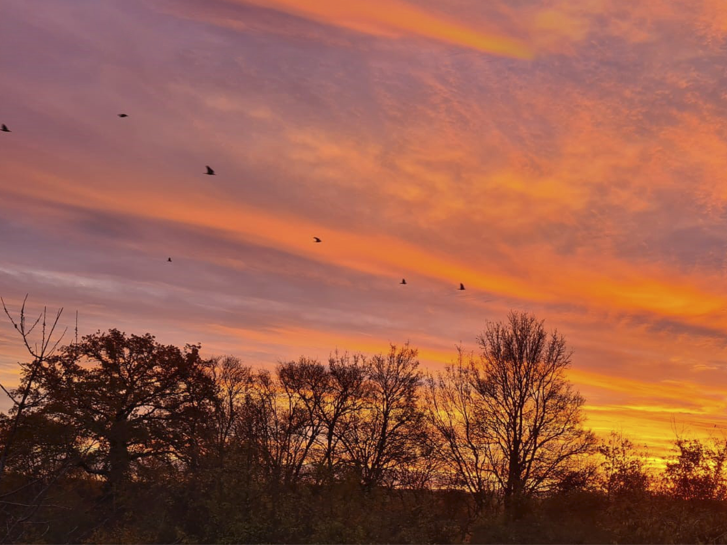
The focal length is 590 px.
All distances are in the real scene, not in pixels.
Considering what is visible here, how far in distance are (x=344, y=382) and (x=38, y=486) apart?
22.8 meters

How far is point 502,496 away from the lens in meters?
32.1

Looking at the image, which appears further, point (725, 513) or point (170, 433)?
point (170, 433)

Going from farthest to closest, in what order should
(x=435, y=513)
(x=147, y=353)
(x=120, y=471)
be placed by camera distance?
1. (x=147, y=353)
2. (x=120, y=471)
3. (x=435, y=513)

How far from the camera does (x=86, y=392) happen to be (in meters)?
38.7

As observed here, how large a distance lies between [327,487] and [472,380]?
535 inches

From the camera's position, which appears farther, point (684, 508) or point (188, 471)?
point (188, 471)

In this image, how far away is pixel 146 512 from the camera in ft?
98.8

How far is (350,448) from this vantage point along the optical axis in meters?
44.3

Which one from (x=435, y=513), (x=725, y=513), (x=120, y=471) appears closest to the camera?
(x=725, y=513)

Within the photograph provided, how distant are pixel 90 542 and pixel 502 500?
2096 cm

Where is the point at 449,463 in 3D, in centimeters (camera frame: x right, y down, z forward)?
(522, 1164, 3606)

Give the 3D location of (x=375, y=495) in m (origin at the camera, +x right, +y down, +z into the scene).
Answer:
(0.61, 11.11, 29.46)

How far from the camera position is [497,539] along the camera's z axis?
27498mm

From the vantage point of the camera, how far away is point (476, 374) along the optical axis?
3713 centimetres

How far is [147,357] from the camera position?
4332cm

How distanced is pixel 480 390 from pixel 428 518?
9.90 meters

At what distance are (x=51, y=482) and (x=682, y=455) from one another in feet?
85.7

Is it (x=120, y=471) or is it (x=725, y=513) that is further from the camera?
(x=120, y=471)

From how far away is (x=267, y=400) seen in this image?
162 feet

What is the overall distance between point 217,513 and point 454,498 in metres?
14.7

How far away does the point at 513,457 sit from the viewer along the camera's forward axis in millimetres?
33564

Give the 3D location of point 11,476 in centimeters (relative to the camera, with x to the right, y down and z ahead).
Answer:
(-1874, 1089, 3157)
